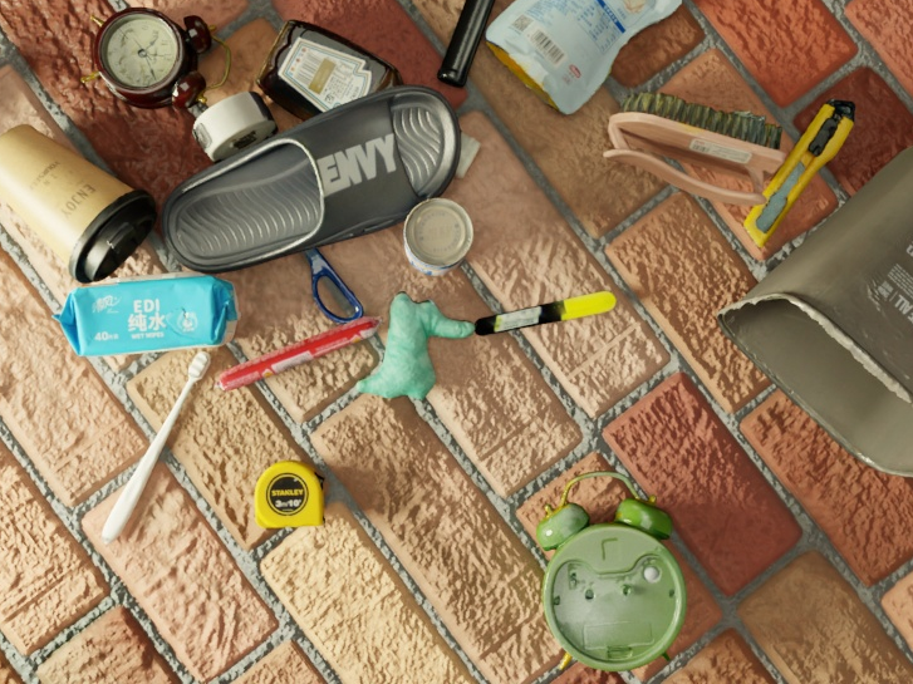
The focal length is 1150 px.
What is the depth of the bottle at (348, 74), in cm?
98.6
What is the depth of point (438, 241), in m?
0.91
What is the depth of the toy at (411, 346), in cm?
97.8
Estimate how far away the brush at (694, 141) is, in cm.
97.6
